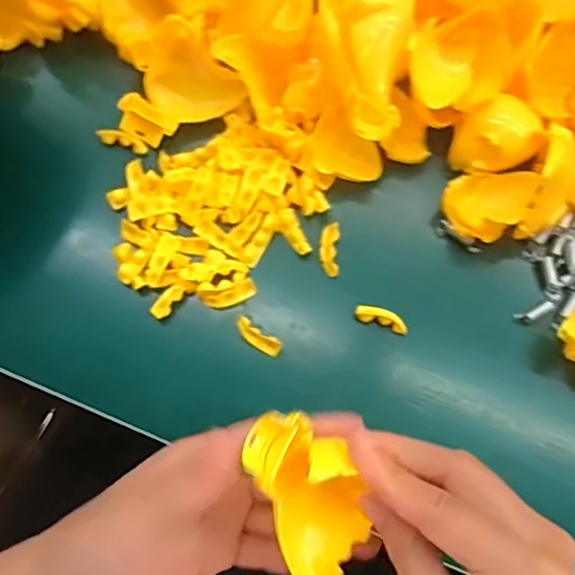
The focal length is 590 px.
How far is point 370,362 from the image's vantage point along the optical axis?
32.5cm

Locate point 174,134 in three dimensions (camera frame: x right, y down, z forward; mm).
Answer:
(-66, -86, 359)

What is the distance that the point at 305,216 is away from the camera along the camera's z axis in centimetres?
35.4

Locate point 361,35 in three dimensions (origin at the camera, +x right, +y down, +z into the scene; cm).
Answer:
(3.8, -12.7, 33.1)

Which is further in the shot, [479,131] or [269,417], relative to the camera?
[479,131]

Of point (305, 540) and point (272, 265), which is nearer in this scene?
point (305, 540)

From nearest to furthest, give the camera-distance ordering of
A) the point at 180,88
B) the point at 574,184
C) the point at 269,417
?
1. the point at 269,417
2. the point at 574,184
3. the point at 180,88

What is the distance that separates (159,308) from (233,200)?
2.90 inches

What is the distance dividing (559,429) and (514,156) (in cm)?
14.9

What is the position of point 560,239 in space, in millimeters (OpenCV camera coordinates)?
(153, -24, 339)

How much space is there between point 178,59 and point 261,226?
0.368ft

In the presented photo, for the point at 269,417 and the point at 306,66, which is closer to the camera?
the point at 269,417

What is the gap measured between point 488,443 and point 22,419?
0.37 metres

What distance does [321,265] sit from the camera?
33.9cm

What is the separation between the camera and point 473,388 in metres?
0.32

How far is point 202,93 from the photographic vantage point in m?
0.38

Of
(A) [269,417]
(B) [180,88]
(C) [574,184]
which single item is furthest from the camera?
(B) [180,88]

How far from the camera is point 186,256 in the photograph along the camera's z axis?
1.111ft

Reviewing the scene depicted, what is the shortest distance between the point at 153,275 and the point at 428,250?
0.527 feet

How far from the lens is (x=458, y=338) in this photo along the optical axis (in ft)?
1.10

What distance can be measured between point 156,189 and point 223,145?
46 mm

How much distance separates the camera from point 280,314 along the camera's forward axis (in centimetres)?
33.4

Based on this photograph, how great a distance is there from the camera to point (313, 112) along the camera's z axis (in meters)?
0.35
